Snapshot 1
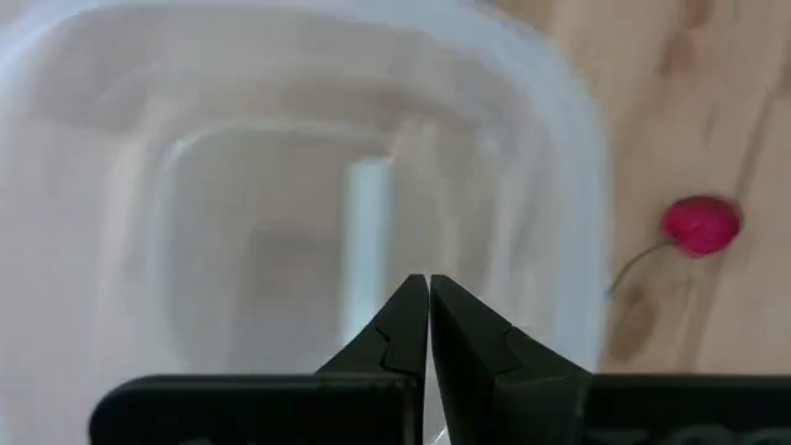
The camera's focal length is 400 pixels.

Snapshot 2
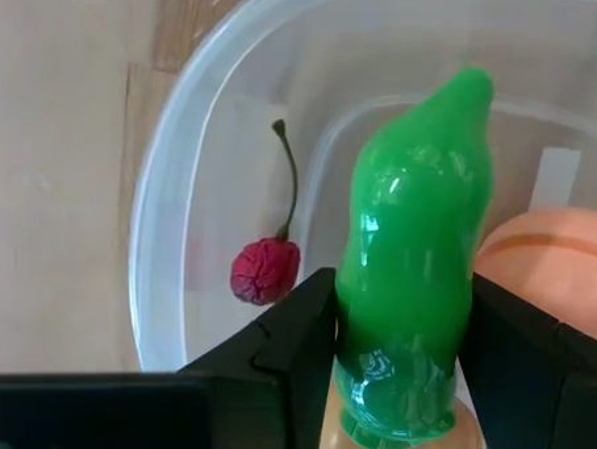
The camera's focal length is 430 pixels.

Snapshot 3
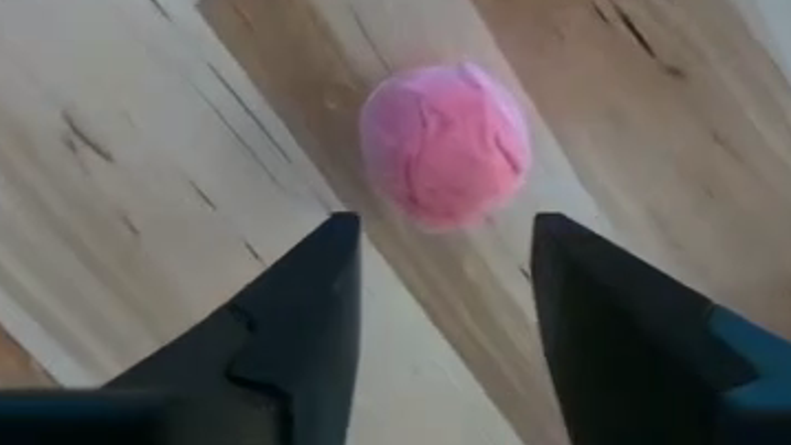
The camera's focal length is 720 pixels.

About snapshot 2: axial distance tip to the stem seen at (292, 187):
1.0 inches.
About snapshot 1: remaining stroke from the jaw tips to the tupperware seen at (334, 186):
1.8 inches.
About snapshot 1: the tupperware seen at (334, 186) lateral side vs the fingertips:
Left.
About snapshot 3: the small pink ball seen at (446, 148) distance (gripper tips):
0.8 inches.
